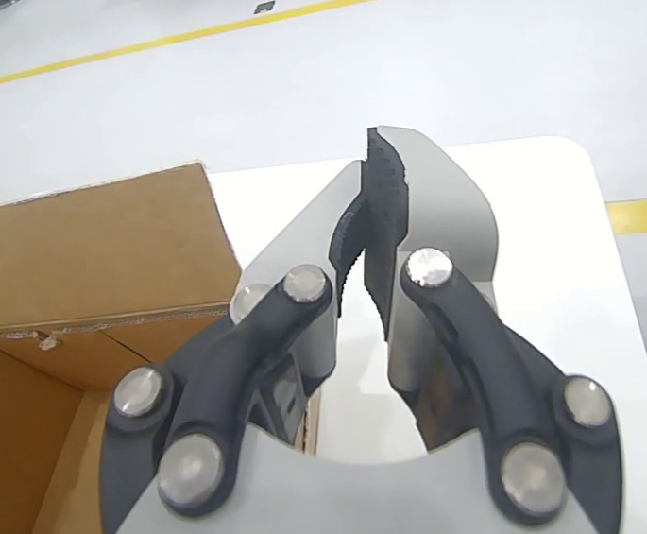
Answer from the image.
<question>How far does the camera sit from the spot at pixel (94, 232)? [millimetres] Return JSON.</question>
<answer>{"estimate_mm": 373}</answer>
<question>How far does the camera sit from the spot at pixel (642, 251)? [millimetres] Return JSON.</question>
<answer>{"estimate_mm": 1084}</answer>
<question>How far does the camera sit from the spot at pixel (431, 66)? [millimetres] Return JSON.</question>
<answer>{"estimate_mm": 1662}</answer>
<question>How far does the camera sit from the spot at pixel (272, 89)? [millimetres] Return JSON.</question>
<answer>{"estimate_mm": 1896}</answer>
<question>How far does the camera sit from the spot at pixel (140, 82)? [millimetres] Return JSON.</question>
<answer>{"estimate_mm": 2303}</answer>
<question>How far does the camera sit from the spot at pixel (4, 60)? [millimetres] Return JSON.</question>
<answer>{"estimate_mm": 3133}</answer>
